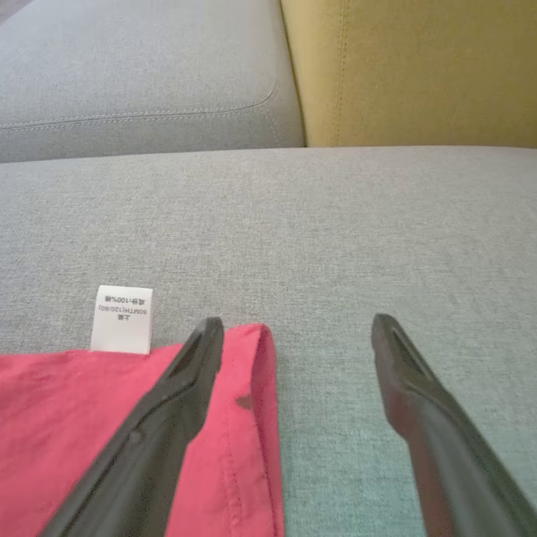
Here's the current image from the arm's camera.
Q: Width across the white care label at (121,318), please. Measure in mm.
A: Close to 31 millimetres.
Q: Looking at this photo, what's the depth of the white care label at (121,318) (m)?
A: Approximately 0.187 metres.
